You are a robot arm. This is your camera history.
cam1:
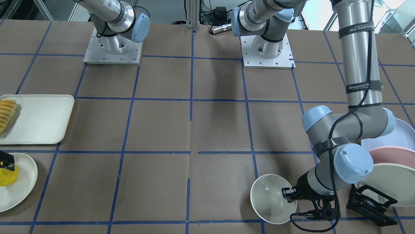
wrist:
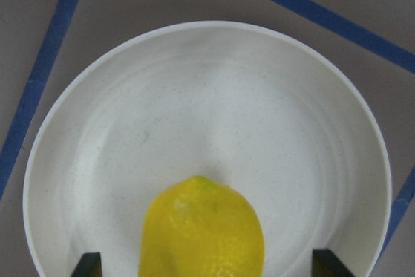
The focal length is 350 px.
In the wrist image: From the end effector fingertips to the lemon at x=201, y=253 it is 1.3cm.
